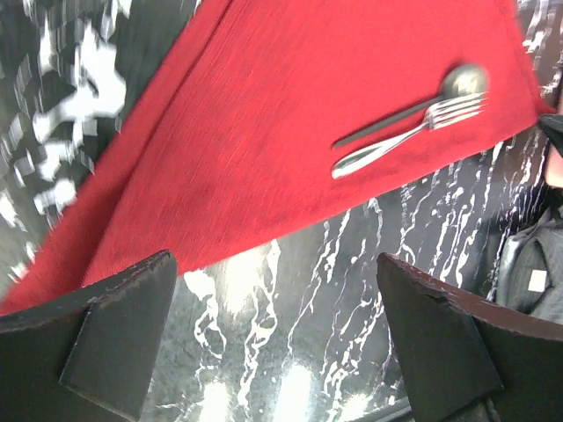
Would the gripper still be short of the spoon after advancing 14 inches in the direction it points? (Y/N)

N

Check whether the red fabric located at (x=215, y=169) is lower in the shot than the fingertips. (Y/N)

N

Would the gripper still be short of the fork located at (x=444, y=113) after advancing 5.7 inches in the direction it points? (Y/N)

Y

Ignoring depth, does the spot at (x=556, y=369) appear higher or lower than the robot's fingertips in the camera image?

lower

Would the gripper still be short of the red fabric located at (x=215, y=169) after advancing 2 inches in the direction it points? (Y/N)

Y

